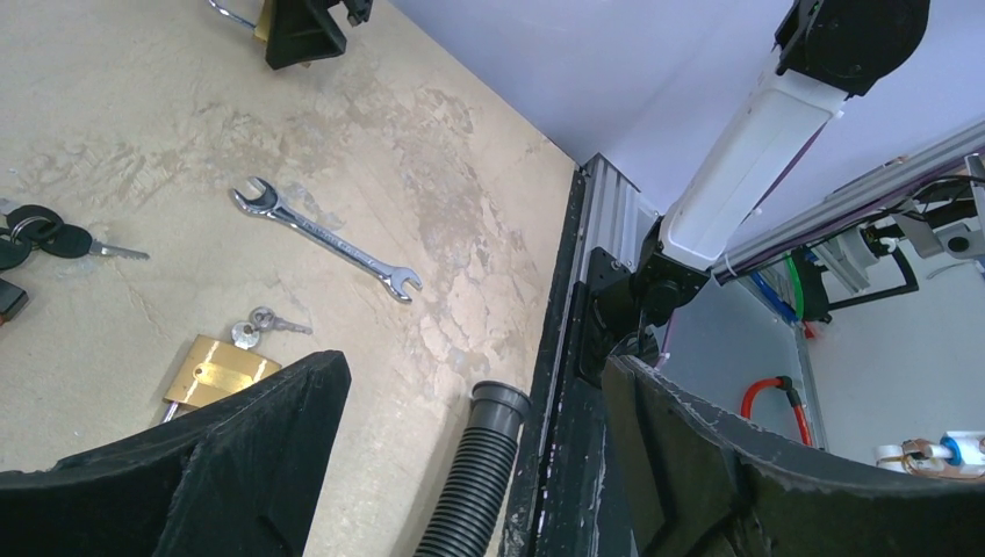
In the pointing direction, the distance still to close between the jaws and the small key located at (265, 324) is five inches.
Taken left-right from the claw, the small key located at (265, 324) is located six inches left.
